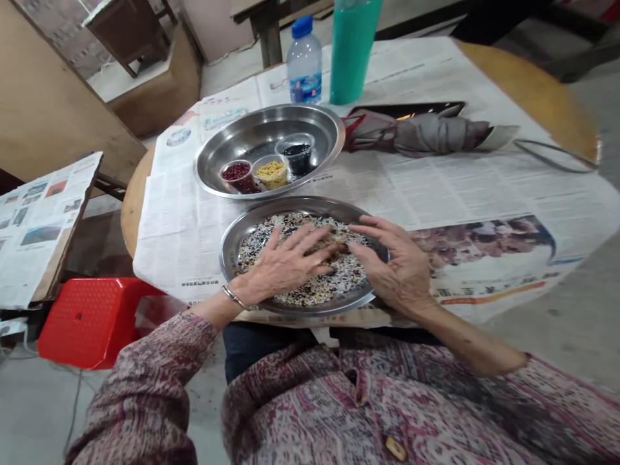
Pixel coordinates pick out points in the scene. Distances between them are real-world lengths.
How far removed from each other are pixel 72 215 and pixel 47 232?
0.510ft

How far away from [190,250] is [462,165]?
1.579ft

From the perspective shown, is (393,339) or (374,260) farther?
(393,339)

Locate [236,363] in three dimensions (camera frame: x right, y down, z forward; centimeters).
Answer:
(-11.6, 29.9, 33.1)

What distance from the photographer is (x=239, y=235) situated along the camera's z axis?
360 millimetres

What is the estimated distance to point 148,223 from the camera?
0.418 m

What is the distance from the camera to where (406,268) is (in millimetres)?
295

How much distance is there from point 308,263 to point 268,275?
63mm

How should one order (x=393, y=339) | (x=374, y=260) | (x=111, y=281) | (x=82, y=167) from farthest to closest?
(x=82, y=167) → (x=111, y=281) → (x=393, y=339) → (x=374, y=260)

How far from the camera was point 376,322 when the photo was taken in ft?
1.126

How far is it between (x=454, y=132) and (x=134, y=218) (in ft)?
2.109

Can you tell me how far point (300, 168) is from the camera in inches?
16.78

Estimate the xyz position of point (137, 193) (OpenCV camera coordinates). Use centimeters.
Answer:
(-48.0, -16.1, 47.4)

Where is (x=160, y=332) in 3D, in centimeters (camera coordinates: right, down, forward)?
(-17.1, 16.6, 20.3)

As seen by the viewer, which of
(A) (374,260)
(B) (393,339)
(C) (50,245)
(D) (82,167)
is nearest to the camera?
(A) (374,260)

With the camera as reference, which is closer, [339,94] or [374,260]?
[374,260]

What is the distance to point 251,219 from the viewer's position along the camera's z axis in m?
0.374

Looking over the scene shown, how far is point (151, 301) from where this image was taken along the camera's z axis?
853 millimetres

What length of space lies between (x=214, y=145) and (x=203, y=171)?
0.076 metres

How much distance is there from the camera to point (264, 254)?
1.090 feet

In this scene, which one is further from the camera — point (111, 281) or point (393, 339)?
point (111, 281)

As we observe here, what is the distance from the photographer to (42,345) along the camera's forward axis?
1.067 ft

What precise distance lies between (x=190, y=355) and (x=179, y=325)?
0.045m
